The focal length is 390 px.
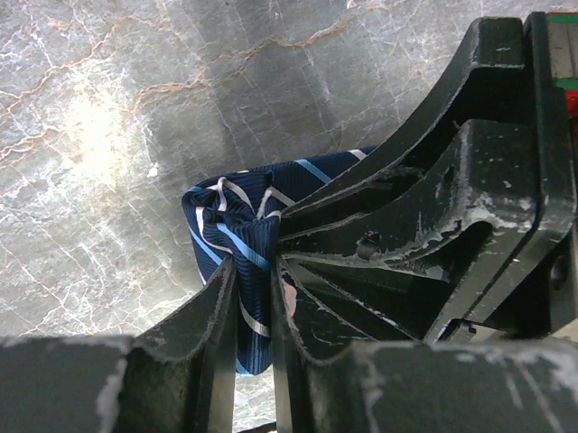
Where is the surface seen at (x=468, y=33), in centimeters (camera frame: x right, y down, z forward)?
(4.4, -4.5, 9.9)

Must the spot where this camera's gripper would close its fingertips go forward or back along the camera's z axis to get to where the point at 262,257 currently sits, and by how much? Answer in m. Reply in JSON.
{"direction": "back", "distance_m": 0.024}

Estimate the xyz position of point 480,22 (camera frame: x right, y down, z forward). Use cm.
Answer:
(4.5, -4.6, 9.5)

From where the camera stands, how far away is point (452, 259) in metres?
0.097

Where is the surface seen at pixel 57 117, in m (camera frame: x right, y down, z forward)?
(-0.089, -0.038, 0.143)

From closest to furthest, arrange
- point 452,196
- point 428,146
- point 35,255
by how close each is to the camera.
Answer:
point 452,196 < point 428,146 < point 35,255

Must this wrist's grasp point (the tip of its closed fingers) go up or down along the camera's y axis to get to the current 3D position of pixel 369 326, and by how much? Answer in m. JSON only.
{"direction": "down", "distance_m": 0.018}

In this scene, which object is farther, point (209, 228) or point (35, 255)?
point (35, 255)

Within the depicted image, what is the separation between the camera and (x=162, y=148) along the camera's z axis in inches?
6.21

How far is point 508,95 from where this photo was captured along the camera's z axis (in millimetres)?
93

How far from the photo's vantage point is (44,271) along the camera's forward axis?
0.162 metres

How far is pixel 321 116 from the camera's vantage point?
172 millimetres

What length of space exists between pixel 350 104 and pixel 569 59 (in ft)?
0.311

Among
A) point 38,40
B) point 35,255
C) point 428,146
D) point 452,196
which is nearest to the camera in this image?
point 452,196

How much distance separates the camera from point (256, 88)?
0.160 meters

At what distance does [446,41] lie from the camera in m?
0.176

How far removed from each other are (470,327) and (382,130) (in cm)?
10.2

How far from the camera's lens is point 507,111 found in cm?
9.6

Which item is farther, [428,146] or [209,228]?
[209,228]

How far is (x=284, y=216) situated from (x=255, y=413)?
0.134 metres

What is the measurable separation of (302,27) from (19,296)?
0.166 meters

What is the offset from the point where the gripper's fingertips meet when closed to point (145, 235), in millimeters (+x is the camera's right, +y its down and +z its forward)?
(-50, -10, 20)

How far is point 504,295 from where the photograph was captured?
90 millimetres

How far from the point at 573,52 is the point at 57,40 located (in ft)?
0.507

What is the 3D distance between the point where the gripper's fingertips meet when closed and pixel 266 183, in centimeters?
3.4

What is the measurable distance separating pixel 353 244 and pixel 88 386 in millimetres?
91
